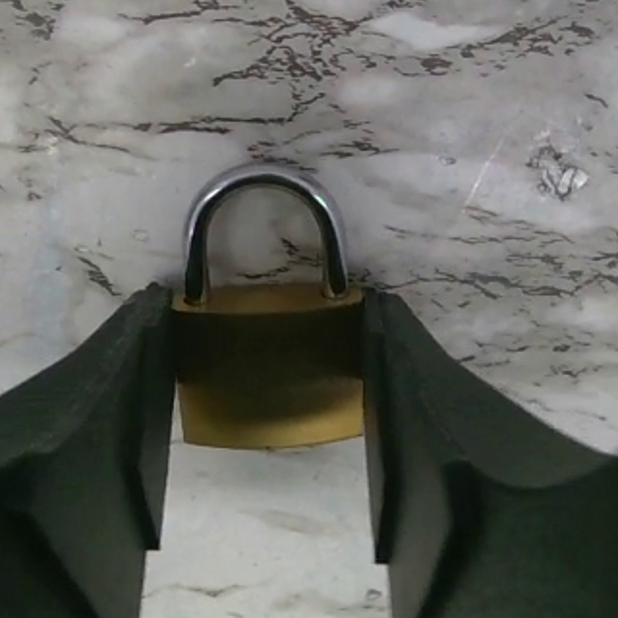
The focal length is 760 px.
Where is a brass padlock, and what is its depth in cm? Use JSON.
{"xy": [271, 373], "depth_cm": 14.0}
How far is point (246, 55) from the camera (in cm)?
13.2
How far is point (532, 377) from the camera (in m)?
0.160
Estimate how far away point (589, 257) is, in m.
0.149
